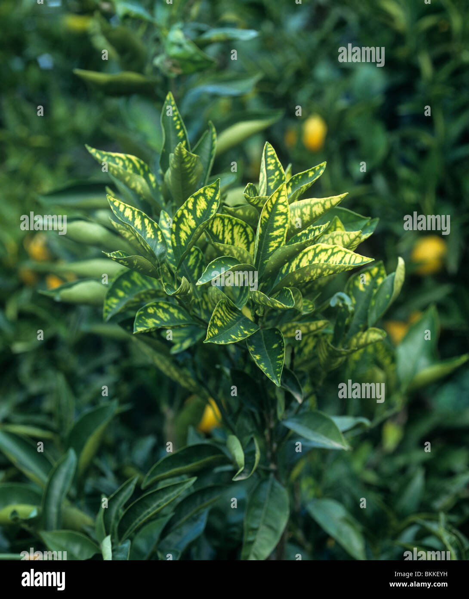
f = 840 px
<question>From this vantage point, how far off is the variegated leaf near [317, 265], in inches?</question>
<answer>About 28.2 inches from the camera.</answer>
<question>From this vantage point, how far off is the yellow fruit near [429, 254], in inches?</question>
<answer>About 44.7 inches from the camera.</answer>
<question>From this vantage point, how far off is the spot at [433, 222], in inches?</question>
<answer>About 43.8 inches from the camera.</answer>
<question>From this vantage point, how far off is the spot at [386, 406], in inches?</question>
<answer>About 37.0 inches from the camera.</answer>
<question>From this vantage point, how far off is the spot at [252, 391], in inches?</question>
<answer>About 30.9 inches from the camera.</answer>
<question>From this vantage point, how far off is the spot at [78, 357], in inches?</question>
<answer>About 44.6 inches from the camera.</answer>
